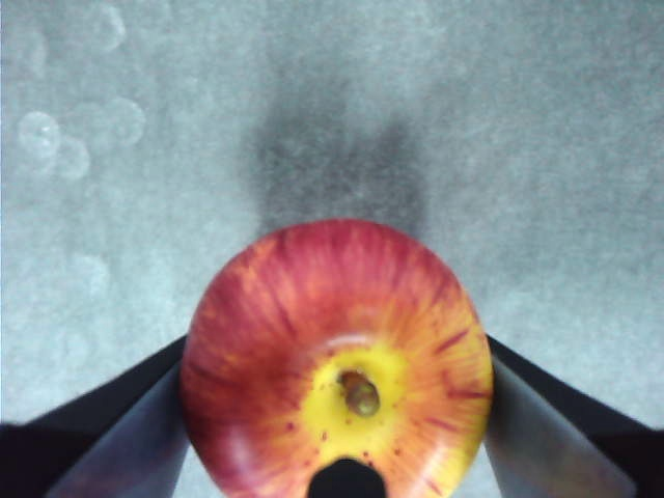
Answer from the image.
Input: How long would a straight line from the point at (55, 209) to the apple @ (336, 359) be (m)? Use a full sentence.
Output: The distance separating the point at (55, 209) and the apple @ (336, 359) is roughly 0.130 m.
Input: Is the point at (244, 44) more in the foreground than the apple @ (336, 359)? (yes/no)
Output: No
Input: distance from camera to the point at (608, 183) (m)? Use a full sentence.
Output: The point at (608, 183) has a depth from the camera of 0.141 m.
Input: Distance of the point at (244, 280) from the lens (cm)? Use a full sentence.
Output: Seen from the camera, the point at (244, 280) lies at a depth of 9.3 cm.
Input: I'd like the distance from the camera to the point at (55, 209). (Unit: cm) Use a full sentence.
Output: From the viewpoint of this photo, the point at (55, 209) is 16.5 cm away.
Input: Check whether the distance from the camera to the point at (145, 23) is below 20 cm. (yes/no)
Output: Yes
